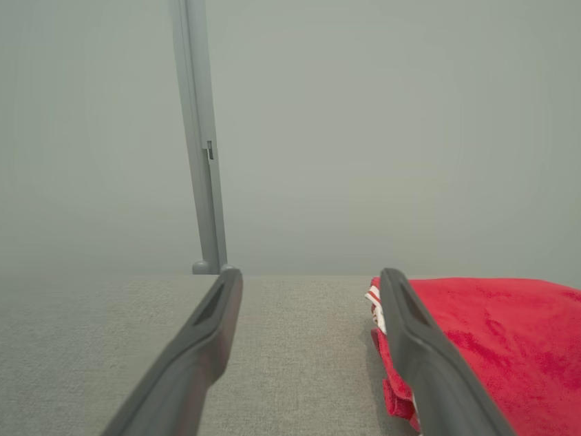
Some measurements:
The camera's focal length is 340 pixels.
Input: For this image, determine the depth of point 60,195. I need it in centimeters. Number only.
Output: 74
Input: Distance of point 131,220 from the lens? I need it in centimeters. Number only.
Output: 75
Input: For my depth test, please say which of point 540,399 and point 145,206 is the farther object.
Output: point 145,206
Input: Let me check the distance from point 94,60 to point 60,195. I need it in centimeters. Number only.
Output: 29
Input: Along the viewing direction, how far away is point 286,267? I need it in centimeters. Number only.
Output: 75
Input: Could you estimate how far point 166,296 is from the camera? I need it in centimeters. Number only.
Output: 39
